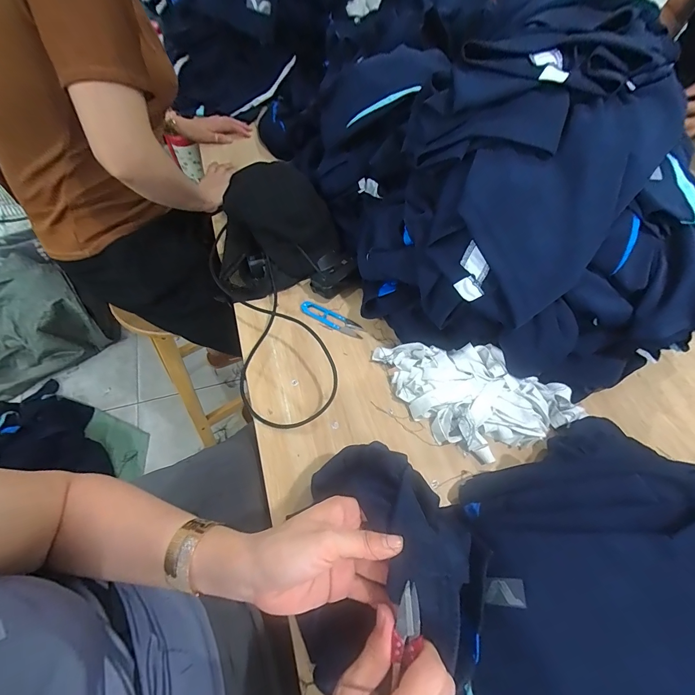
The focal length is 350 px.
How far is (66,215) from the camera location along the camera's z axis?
56.0cm

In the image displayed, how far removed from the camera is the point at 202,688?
30.0 cm

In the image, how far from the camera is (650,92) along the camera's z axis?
441 millimetres

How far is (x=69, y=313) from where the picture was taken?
123.6cm

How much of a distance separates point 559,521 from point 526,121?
18.05 inches

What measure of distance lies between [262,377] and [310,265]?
22.0cm

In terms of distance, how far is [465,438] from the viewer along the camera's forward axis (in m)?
0.502

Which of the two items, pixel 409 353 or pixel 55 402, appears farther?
pixel 55 402

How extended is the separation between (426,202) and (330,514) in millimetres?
394

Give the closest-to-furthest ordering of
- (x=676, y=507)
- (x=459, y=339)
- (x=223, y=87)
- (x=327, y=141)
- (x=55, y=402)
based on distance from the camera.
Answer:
(x=676, y=507), (x=459, y=339), (x=327, y=141), (x=223, y=87), (x=55, y=402)

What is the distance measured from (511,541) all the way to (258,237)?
565mm

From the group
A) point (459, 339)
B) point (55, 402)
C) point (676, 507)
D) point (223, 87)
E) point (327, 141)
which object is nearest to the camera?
point (676, 507)

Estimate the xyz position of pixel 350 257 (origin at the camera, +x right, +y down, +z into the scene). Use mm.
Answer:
(6, -161, 631)

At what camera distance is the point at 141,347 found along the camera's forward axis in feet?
4.379

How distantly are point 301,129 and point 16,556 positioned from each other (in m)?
0.793

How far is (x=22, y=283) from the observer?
1.246 meters

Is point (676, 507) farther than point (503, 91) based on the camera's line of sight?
No

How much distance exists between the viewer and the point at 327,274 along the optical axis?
0.622m

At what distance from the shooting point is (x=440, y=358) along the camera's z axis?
0.537 m

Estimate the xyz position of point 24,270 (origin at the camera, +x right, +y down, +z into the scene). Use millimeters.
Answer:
(-1137, -269, 1243)

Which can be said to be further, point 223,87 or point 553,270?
point 223,87

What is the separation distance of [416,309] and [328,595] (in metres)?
0.376

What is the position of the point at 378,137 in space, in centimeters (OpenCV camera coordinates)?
(4.8, -33.1, 55.8)
